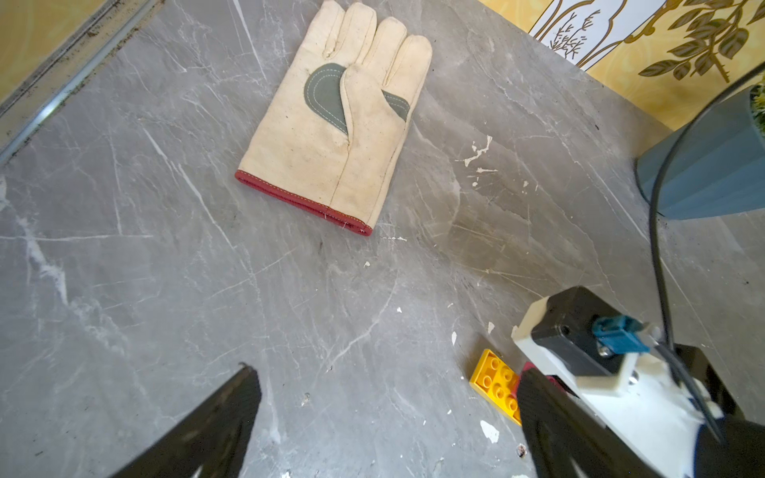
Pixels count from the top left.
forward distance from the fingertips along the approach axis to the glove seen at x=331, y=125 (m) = 0.220
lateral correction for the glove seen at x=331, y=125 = left
